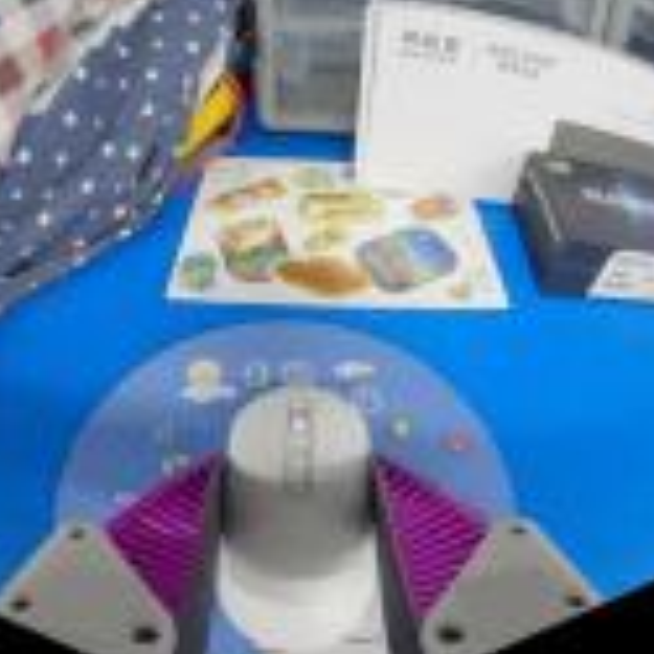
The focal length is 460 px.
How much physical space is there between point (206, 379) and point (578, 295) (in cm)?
23.9

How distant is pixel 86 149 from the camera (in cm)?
22.8

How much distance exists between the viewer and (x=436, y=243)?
11.84 inches

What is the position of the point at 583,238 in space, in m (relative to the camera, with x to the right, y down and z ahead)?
(0.154, -0.049, 0.239)

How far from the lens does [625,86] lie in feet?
0.772

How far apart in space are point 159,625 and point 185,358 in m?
0.180

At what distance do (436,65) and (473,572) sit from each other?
0.893 ft

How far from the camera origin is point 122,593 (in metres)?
0.074

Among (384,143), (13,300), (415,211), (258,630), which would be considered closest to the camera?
(258,630)

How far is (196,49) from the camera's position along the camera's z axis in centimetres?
24.8

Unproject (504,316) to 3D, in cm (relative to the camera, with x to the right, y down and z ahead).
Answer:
(11.0, -0.5, 26.7)

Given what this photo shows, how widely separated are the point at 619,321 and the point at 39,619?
13.13 inches

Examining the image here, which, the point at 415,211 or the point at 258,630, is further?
the point at 415,211

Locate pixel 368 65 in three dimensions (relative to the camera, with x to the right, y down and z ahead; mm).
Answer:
(29, -161, 251)

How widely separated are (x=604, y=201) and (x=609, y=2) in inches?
6.65

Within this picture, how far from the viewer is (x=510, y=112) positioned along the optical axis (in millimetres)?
267

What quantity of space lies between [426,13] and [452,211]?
0.145 m

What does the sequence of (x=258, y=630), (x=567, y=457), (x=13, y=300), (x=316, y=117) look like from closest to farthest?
(x=258, y=630) < (x=567, y=457) < (x=13, y=300) < (x=316, y=117)

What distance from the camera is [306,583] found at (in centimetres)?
13.4

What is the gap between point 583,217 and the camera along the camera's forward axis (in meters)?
0.249

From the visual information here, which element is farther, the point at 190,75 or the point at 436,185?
the point at 436,185

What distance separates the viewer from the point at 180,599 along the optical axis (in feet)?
0.253

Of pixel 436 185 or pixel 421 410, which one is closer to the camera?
pixel 421 410
